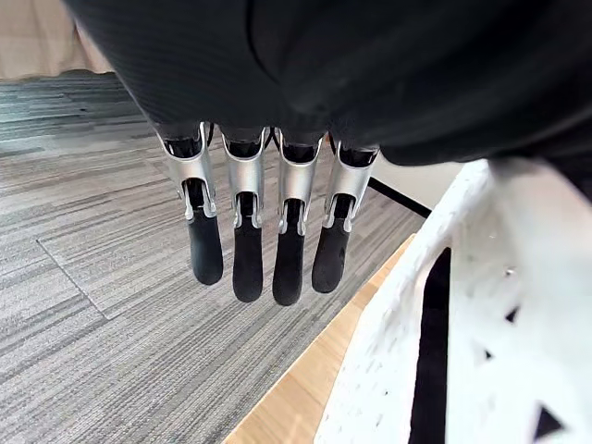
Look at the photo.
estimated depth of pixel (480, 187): 0.073m
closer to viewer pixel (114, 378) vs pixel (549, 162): Pixel (549, 162)
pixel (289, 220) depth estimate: 0.120m
